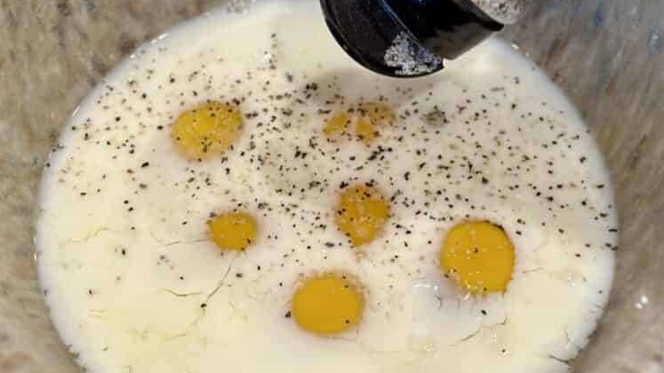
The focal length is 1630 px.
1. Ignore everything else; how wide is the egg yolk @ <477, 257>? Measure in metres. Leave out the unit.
0.025
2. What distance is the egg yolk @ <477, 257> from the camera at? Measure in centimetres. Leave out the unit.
50.6
